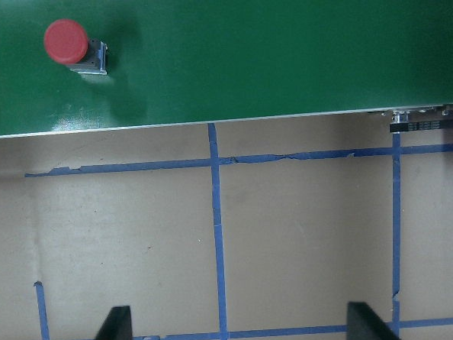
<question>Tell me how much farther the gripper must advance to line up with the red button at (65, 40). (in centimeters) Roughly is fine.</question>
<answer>17 centimeters</answer>
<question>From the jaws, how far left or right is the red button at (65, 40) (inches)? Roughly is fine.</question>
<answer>6 inches left</answer>
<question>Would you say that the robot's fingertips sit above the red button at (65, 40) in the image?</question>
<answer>no</answer>
